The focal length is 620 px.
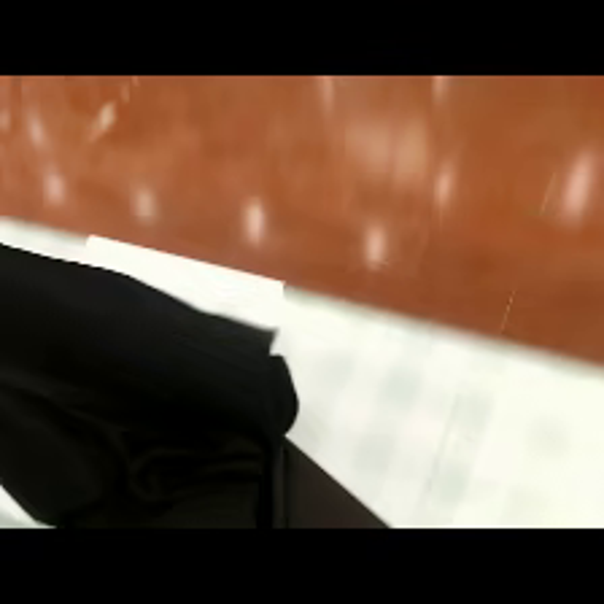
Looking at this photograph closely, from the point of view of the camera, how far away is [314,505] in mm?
150

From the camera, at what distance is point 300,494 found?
0.148 m
